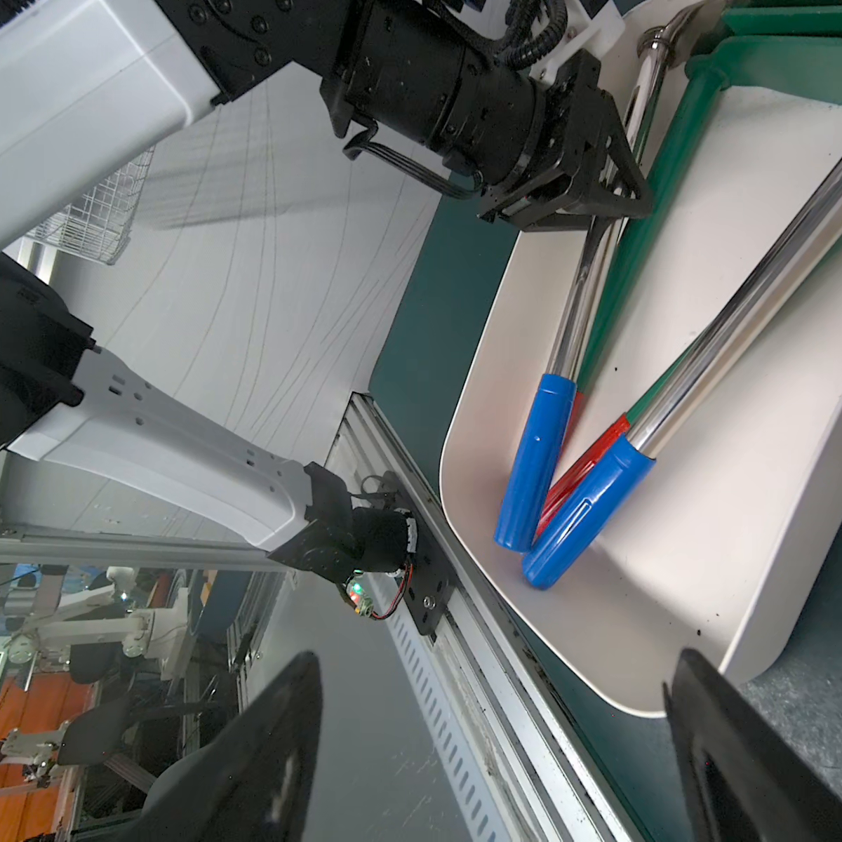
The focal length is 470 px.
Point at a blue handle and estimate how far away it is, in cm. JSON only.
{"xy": [607, 486], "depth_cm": 28.4}
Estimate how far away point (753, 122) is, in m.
0.320
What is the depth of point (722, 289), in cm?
30.8
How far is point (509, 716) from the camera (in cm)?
36.1
